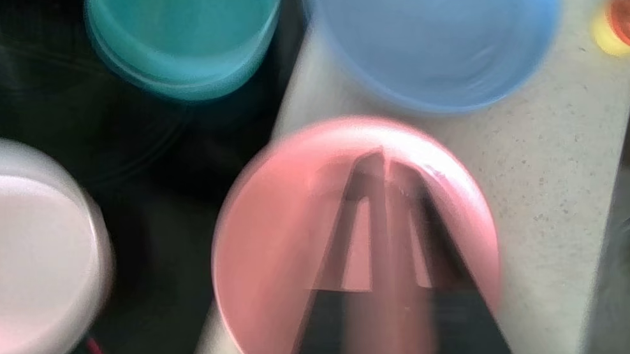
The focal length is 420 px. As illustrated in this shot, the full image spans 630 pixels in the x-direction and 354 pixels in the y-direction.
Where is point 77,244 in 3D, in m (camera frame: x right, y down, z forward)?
(-0.150, 0.043, 0.273)

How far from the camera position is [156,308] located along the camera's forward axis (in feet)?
0.992

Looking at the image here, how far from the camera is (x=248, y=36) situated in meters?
0.298

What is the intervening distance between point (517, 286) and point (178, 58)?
0.304m

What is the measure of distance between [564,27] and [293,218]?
28.7 centimetres

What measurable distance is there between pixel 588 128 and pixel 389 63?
0.599ft

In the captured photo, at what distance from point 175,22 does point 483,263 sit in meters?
0.282

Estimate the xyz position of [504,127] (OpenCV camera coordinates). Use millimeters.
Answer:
(157, -42, 335)

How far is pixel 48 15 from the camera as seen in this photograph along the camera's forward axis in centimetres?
31.8

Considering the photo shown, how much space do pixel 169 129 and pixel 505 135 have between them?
0.264m

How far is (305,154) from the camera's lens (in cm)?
30.0

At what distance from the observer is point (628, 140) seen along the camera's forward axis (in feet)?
1.130

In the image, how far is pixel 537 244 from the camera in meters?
0.327

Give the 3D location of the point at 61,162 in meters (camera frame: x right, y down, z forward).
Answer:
(-0.175, -0.010, 0.301)

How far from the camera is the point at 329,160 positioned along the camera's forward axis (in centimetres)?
30.7

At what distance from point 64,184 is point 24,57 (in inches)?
4.25

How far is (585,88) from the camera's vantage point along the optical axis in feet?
1.131

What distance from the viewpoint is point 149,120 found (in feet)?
1.025
